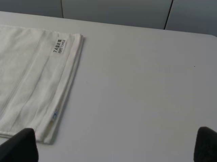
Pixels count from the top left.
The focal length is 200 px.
[request] So how far away from us is the towel at (30, 81) in this picture? Measure in inches. Just the number.
[reply] 18.7
[request] State whether the towel at (30, 81) appears left or right of the gripper.
[reply] left
